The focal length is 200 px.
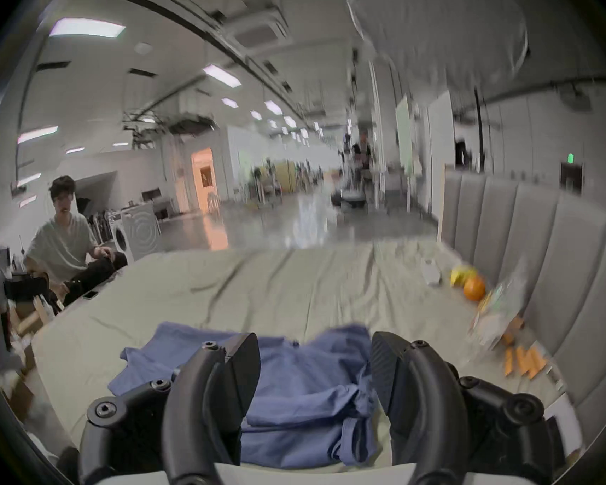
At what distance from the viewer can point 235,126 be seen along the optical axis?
6.590 m

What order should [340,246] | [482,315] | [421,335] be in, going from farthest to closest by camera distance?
[340,246]
[421,335]
[482,315]

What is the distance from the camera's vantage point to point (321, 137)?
6989 millimetres

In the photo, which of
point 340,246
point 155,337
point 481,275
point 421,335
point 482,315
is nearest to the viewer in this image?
point 482,315

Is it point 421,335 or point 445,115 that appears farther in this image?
point 445,115

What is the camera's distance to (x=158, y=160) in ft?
20.353

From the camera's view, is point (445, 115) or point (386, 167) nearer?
point (445, 115)

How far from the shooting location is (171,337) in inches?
17.81

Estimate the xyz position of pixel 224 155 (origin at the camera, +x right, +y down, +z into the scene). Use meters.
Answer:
(-2.878, -3.165, 6.536)

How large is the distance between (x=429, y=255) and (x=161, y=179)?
8744mm

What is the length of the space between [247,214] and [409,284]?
4.741m

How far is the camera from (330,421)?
0.234 metres

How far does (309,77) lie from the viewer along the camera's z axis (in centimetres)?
612.6

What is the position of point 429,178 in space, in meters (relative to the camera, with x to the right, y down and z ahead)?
(2.140, -1.109, 2.865)

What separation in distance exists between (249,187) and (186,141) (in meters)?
3.475

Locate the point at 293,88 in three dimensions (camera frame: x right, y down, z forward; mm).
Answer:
(-479, -6111, 6489)

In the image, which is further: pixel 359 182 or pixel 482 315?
pixel 359 182

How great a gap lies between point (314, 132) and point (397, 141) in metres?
3.329

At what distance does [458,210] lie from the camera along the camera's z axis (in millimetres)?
672

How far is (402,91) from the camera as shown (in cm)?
432.8

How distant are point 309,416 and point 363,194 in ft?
13.037

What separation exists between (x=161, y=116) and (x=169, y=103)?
60.0 cm

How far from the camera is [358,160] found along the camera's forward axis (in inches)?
145.93
